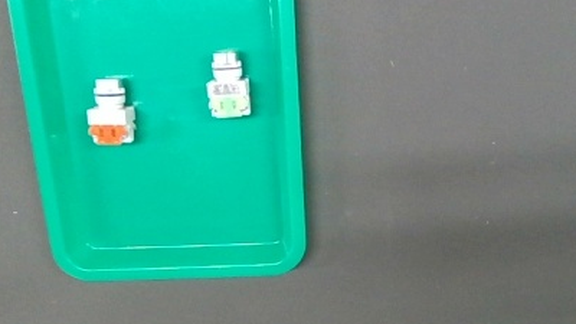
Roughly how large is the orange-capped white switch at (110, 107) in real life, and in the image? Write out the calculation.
Actual size: about 6.4 cm
Opposite edges: (110, 78), (110, 144)
Size in pixels = 144 - 78 = 66 px
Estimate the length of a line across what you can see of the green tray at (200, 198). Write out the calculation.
Actual size: about 26.5 cm
Opposite edges: (27, 116), (298, 102)
Size in pixels = sqrt((298 - 27)^2 + (116 - 102)^2) = 271 px
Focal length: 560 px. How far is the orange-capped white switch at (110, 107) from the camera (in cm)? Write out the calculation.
Depth = focal length * actual size / size in pixels = 560 * 6.4 / 66 = 54.3 cm
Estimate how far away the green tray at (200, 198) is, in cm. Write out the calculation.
Depth = focal length * actual size / size in pixels = 560 * 26.5 / 271 = 54.8 cm
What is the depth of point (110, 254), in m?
0.597
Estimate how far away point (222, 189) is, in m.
0.584
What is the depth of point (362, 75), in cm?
55.4
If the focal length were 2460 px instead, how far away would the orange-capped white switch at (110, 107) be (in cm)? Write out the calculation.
Depth = focal length * actual size / size in pixels = 2460 * 6.4 / 66 = 238.5 cm
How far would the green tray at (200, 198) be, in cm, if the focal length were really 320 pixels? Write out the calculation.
Depth = focal length * actual size / size in pixels = 320 * 26.5 / 271 = 31.3 cm
